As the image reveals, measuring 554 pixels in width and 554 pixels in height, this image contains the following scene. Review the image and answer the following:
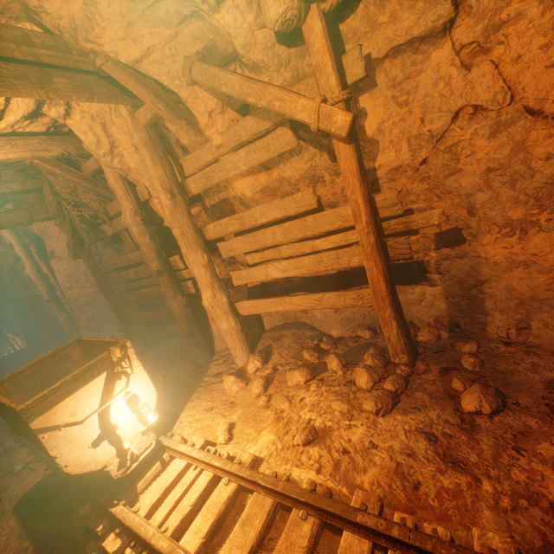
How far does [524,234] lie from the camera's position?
2666 millimetres

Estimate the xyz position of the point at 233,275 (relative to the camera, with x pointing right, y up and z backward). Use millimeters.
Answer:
(-696, 21, -4410)

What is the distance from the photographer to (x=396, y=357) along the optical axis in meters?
3.16

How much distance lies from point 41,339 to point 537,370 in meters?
16.8

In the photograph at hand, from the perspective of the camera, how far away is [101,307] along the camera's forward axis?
8820 millimetres

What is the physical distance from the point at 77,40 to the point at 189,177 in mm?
1761

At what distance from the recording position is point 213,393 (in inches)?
168

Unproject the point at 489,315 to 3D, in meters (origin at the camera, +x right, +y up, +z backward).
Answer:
(2.39, -0.43, -3.12)

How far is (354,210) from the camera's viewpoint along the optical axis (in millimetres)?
2736

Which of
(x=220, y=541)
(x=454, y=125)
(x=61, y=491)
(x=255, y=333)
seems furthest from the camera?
(x=255, y=333)

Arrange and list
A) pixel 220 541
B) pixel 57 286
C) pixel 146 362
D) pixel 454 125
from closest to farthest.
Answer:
pixel 220 541 → pixel 454 125 → pixel 146 362 → pixel 57 286

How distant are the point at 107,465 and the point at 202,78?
397cm

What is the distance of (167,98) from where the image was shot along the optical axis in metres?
3.27

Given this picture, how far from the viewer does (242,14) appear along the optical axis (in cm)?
245

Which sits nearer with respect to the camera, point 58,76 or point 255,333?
point 58,76

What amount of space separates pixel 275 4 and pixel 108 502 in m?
4.66

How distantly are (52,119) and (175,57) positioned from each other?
2.38 meters

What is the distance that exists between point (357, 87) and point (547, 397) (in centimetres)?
343

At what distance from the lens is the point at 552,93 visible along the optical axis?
2.19m

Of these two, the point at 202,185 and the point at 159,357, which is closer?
the point at 202,185

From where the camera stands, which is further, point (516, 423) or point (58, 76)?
point (58, 76)

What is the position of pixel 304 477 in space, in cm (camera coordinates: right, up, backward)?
(25, -180, -249)

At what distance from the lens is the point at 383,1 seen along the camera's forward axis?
2.45 meters
